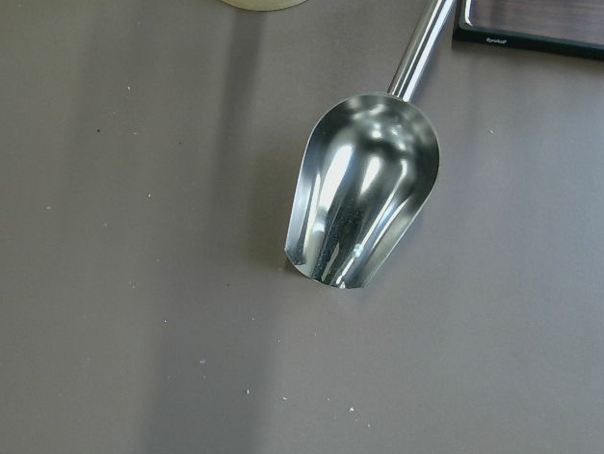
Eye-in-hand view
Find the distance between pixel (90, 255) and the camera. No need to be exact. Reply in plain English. Roughly 362 millimetres from the viewpoint.
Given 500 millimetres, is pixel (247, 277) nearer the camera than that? Yes.
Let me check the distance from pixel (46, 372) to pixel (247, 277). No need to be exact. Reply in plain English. Estimated: 176 millimetres.
